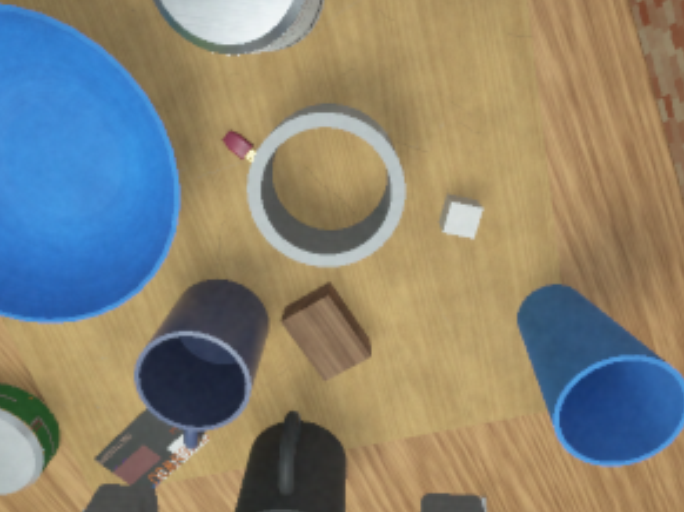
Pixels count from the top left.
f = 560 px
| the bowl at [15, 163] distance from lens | 36.8 centimeters |
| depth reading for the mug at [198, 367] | 40.7 centimeters |
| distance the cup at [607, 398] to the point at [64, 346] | 38.2 centimeters |
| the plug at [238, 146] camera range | 35.9 centimeters |
